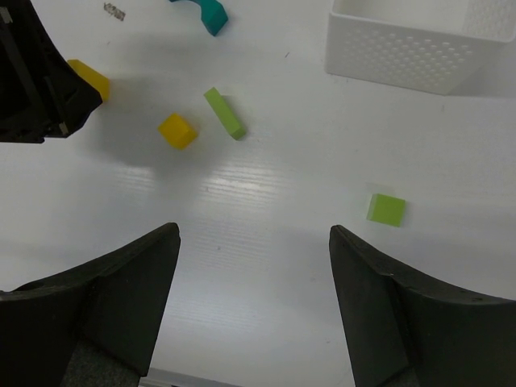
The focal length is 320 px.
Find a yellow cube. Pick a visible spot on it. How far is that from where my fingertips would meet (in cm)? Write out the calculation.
Where the fingertips would meet: pixel (252, 231), depth ≈ 14.9 cm
Yellow cube: pixel (176, 131), depth ≈ 31.3 cm
Ahead = object depth − fingertip depth = 31.3 − 14.9 = 16.4 cm
Right of the fingertips ≈ -8.2 cm
Down from the fingertips ≈ -7.8 cm
Straight-line distance = √(ahead² + right² + down²) = √(16.4² + (-8.2)² + (-7.8)²) = 19.9 cm
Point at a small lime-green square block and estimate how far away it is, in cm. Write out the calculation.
Position in the image: (386, 210)
Opposite edges: (383, 223), (390, 197)
Apparent size = √((390 − 383)² + (223 − 197)²) = 27 px
Real size ≈ 2.4 cm
Distance from the camera = focal length × real size ÷ apparent size = 320 × 2.4 ÷ 27 = 28.4 cm
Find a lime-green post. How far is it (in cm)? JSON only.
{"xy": [224, 113], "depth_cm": 30.6}
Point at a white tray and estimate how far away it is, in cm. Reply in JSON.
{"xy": [411, 48], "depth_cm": 23.5}
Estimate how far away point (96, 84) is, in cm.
33.2
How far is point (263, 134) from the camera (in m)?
0.32
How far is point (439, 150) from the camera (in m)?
0.30
